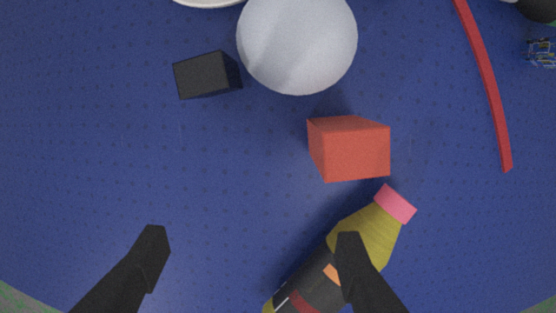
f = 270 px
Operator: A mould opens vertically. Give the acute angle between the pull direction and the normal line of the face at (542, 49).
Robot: About 90 degrees.
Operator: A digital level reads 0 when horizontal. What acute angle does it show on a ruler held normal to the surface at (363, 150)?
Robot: About 90 degrees.
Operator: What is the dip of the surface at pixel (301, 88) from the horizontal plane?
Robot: About 66 degrees.
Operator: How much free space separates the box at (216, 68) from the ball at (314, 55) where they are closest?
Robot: About 6 mm.
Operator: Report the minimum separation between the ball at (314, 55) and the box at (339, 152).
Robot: About 17 mm.
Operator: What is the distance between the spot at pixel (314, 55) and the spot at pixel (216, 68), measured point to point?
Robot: About 46 mm.
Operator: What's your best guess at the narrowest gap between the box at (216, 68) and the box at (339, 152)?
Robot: About 47 mm.
